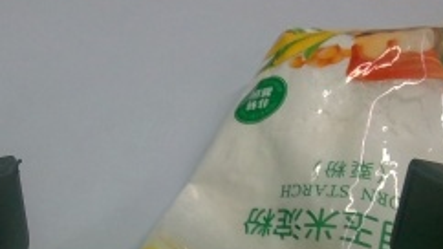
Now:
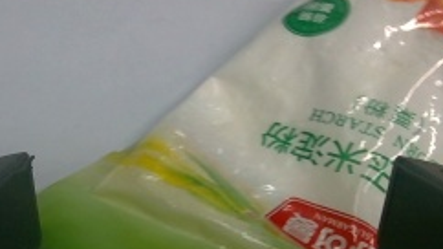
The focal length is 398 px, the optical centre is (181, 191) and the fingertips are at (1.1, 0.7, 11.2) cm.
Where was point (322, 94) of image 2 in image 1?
[284, 170]
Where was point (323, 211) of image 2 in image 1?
out of view
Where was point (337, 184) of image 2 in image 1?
out of view
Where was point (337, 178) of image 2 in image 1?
[320, 247]
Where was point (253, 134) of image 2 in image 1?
[235, 225]
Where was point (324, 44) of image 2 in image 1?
[274, 125]
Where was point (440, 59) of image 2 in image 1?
[379, 104]
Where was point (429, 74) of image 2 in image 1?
[372, 122]
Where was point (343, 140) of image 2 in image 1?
[314, 208]
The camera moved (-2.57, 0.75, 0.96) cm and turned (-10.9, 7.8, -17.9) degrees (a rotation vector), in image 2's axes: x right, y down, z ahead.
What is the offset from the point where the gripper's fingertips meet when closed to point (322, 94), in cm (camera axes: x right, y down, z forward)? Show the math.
Match in image 1: (284, 170)
Lens distortion: small
Without the rotation = (284, 170) rotated by (10.9, -7.8, 17.9) degrees = (243, 120)
Shift in x = 243 - 322 = -79 px
Pixels from centre = 243 - 181 = 62 px
Depth = (focal length × move right - pixels from centre × move ahead) / shift = (398 × (-2.57) - 62 × 0.96) / (-79) = (-1022.86 - 59.52) / (-79) = -1082.38 / (-79) = 13.7 cm
Right of the camera = (x - centre x) × depth / focal length = (322 - 181) × 13.7 / 398 = 4.9 cm
Down from the camera = (y - centre y) × depth / focal length = (94 - 191) × 13.7 / 398 = -3.3 cm
From the fingertips = (right, down, depth) - fingertips = (4.9, -3.3, 13.7) - (1.1, 0.7, 11.2) = (3.8, -4.0, 2.5) cm
Is that point where the fingertips would close? no
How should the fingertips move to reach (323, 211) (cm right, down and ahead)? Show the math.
Match in image 1: out of view, so can't triangulate
Depth by eye ≈ 12.1 cm
Right of the camera = (x - centre x) × depth / focal length = (323 - 181) × 12.1 / 398 = 4.3 cm
Down from the camera = (y - centre y) × depth / focal length = (211 - 191) × 12.1 / 398 = 0.6 cm
From the fingertips = (right, down, depth) - fingertips = (4.3, 0.6, 12.1) - (1.1, 0.7, 11.2) = (3.2, -0.1, 0.9) cm
Is that point where the fingertips would close? maybe
